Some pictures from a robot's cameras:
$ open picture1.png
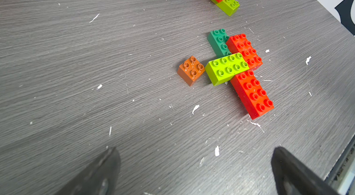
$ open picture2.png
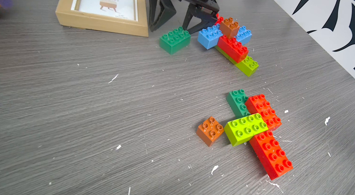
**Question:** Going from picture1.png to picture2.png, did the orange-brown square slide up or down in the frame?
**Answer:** Down.

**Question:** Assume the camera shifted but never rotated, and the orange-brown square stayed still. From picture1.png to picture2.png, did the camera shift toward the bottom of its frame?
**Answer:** No.

